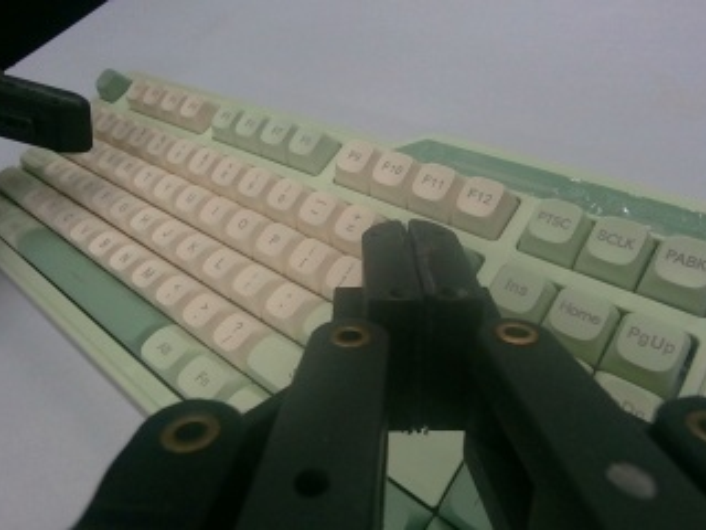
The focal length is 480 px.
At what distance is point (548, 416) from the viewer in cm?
5.7

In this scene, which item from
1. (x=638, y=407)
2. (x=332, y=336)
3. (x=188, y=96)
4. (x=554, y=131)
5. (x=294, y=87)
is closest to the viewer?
(x=332, y=336)

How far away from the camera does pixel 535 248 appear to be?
0.15 m

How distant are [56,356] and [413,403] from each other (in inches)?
8.25

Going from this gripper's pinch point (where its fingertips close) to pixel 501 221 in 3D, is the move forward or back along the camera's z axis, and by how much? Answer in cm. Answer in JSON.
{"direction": "forward", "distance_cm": 5.1}

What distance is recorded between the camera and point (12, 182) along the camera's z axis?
0.28m

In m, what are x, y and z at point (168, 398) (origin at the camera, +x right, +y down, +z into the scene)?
(-0.064, 0.047, 0.169)

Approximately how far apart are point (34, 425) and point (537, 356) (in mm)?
224

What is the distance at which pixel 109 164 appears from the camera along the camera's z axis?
0.851 feet

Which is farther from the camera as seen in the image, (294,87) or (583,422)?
(294,87)

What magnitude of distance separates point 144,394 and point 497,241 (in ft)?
0.45

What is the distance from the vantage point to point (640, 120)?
8.42 inches

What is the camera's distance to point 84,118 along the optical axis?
22.3 centimetres

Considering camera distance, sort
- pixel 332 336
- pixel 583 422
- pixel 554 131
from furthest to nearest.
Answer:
pixel 554 131 > pixel 332 336 > pixel 583 422

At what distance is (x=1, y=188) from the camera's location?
0.28 metres

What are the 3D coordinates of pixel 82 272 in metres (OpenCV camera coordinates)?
(-0.120, 0.003, 0.217)

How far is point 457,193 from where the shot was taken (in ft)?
0.56

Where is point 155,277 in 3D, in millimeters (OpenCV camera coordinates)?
(-81, 5, 199)

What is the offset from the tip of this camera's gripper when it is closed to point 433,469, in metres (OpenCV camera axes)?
(0.009, 0.049, 0.017)

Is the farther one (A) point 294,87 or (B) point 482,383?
(A) point 294,87

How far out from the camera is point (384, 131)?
261 millimetres

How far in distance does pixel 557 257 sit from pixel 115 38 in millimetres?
460

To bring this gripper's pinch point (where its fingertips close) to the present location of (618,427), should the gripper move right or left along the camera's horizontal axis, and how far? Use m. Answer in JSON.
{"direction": "right", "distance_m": 0.018}

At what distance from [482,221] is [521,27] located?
18.5 centimetres

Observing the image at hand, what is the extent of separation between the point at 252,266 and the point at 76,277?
8.9 centimetres

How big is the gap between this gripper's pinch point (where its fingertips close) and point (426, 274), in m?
0.02

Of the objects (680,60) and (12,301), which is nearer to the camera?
(680,60)
